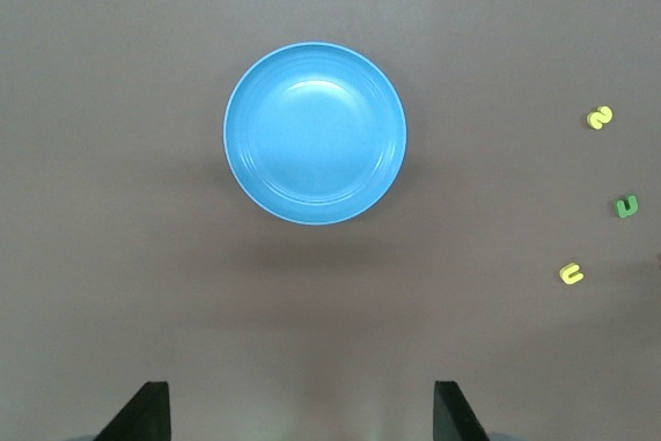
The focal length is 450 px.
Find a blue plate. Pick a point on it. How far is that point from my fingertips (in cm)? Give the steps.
Where the fingertips would meet: at (303, 391), depth ≈ 16.4 cm
Blue plate: at (316, 134), depth ≈ 50.3 cm
Forward = object depth − fingertip depth = 50.3 − 16.4 = 33.9 cm
Right of the fingertips ≈ -0.6 cm
Down from the fingertips ≈ -15.9 cm
Straight-line distance = √(forward² + right² + down²) = √(33.9² + (-0.6)² + (-15.9)²) = 37.4 cm
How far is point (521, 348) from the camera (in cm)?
60.8
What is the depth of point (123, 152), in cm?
51.1
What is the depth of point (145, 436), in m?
0.13
